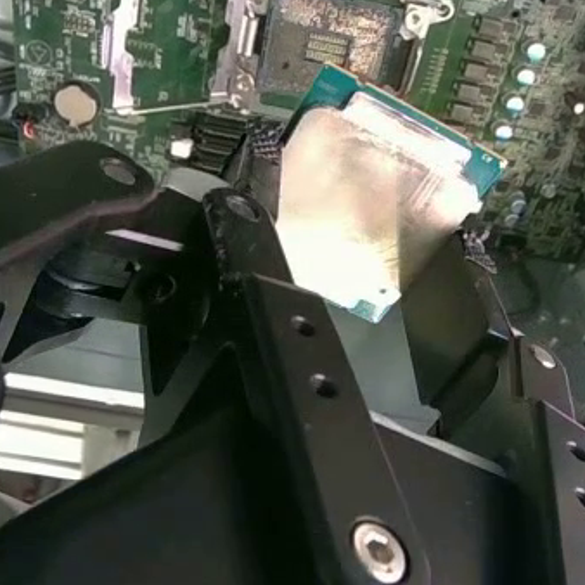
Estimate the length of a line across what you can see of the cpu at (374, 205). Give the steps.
True span ≈ 3.8 cm
Edges: (281, 152), (438, 242)
Span in pixels = √((438 − 281)² + (242 − 152)²) = 181 px
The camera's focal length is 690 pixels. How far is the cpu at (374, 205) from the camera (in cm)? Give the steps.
Distance = focal length × true span / span in pixels = 690 × 3.8 / 181 = 14.5 cm
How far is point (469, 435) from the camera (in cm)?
10.7
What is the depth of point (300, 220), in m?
0.143
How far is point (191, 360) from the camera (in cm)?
10.1
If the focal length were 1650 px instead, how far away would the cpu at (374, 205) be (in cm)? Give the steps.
Distance = focal length × true span / span in pixels = 1650 × 3.8 / 181 = 34.6 cm
